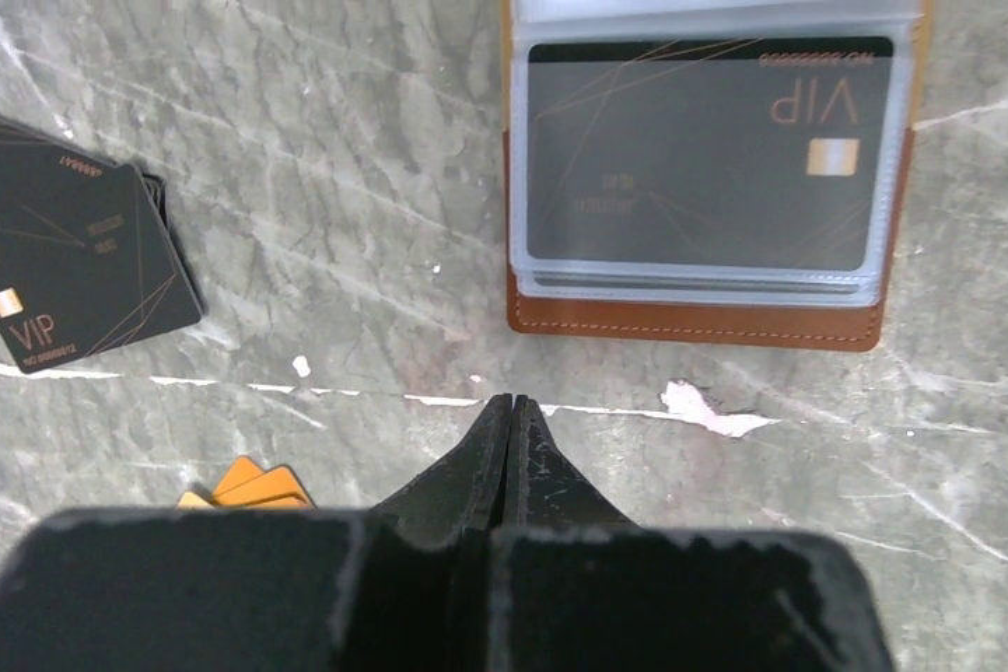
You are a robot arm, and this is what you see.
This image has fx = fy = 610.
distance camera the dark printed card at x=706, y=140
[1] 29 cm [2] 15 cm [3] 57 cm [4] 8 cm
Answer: [2]
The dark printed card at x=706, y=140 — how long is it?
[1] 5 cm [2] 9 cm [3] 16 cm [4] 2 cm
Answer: [2]
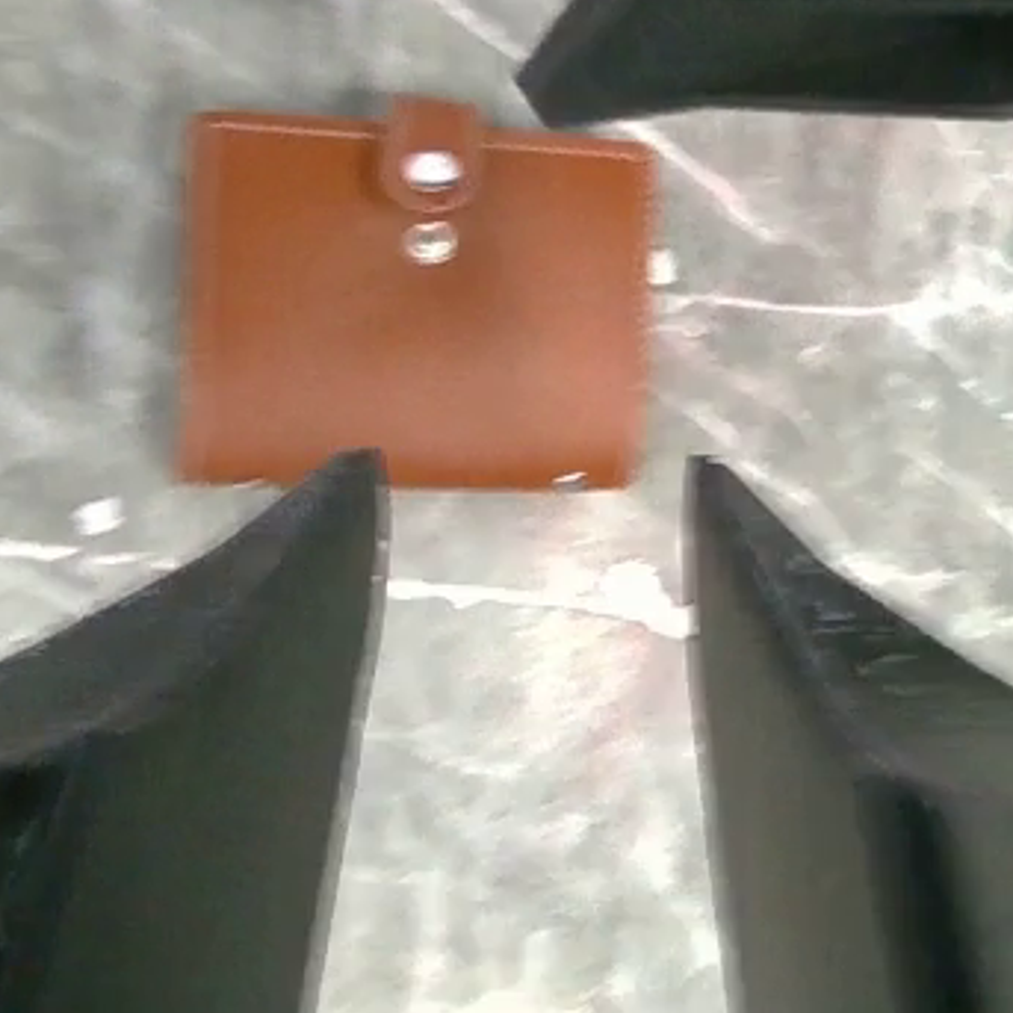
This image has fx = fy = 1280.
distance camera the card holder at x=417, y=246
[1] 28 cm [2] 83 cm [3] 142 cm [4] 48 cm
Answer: [1]
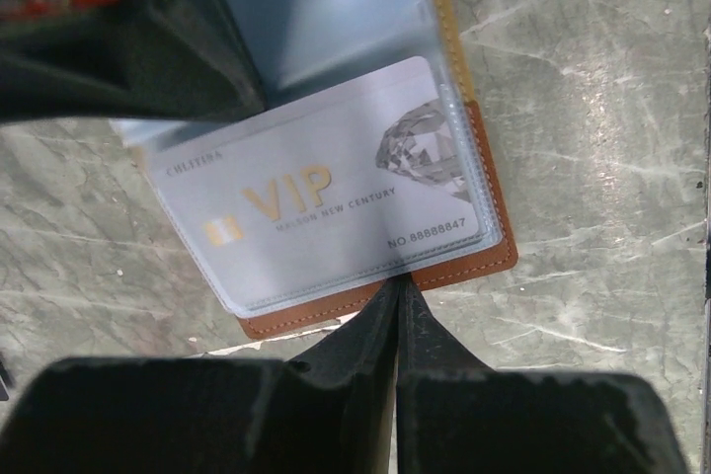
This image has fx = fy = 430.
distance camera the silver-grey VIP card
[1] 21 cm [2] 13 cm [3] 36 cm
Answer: [2]
